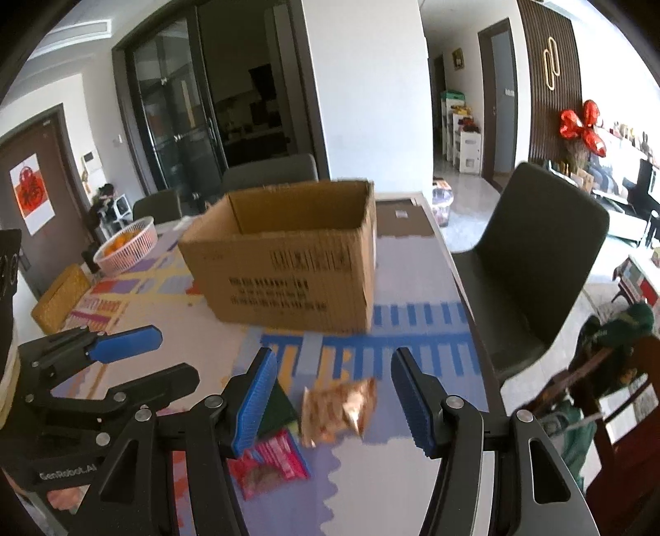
Q: Quick one: depth of the tan packet at column 338, row 406?
A: 20.8 cm
B: 43.5 cm
A: A
Q: What's the distance from my viewpoint to the dark chair at column 540, row 256?
A: 46.6 cm
B: 99.4 cm
A: A
Q: which one closer to camera, pixel column 267, row 286 or pixel column 338, row 104?
A: pixel column 267, row 286
B: pixel column 338, row 104
A: A
Q: Camera distance of pixel column 284, row 471?
A: 36.1 cm
B: 18.4 cm
A: B
